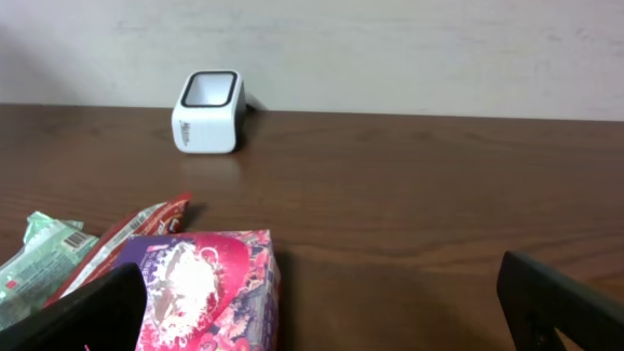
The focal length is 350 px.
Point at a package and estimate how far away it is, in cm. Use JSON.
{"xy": [11, 293], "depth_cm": 25.5}
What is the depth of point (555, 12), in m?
0.494
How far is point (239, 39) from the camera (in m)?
0.571
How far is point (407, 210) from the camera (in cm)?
38.1
